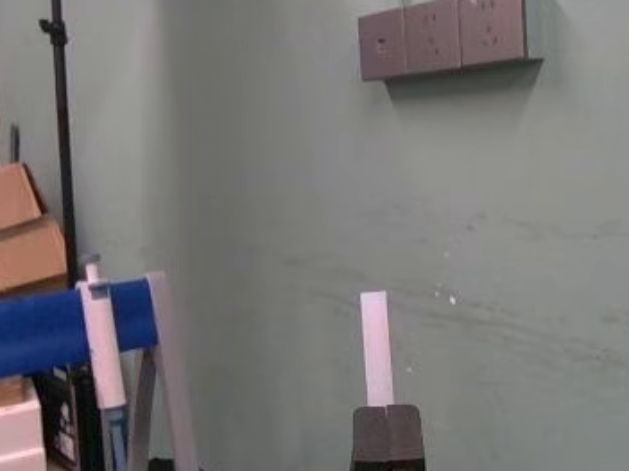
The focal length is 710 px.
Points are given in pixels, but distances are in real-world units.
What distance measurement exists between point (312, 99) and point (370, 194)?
0.603 ft

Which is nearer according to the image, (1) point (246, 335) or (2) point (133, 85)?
(1) point (246, 335)

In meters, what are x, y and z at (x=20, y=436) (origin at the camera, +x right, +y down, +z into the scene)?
(-0.687, 0.467, 1.719)

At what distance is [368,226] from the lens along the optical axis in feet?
3.31

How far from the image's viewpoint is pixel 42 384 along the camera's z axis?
1.85m

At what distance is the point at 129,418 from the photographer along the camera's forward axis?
866mm

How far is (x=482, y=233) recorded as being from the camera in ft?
2.78

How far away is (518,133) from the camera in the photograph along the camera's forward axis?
78.5 cm

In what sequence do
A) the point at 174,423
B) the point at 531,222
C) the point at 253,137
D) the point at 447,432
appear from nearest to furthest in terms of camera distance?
the point at 174,423
the point at 531,222
the point at 447,432
the point at 253,137

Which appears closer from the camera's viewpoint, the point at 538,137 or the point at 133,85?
the point at 538,137

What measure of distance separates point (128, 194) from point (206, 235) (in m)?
0.36

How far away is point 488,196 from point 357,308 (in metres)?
0.30

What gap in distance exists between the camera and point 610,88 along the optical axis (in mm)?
692

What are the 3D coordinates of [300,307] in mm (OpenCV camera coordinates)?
(-22, 114, 1165)

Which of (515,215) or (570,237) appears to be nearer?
(570,237)

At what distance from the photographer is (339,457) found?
114.0 cm

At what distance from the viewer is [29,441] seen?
1728 mm

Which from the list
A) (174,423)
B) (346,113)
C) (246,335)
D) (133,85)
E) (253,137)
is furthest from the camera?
(133,85)

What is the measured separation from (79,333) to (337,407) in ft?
1.74

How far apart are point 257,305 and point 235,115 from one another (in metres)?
0.34

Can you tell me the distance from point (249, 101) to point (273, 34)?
0.424 ft

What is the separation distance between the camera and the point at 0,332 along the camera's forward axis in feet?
2.15

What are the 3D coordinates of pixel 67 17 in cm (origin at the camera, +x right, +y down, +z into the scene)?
(-64.4, -57.0, 181.5)
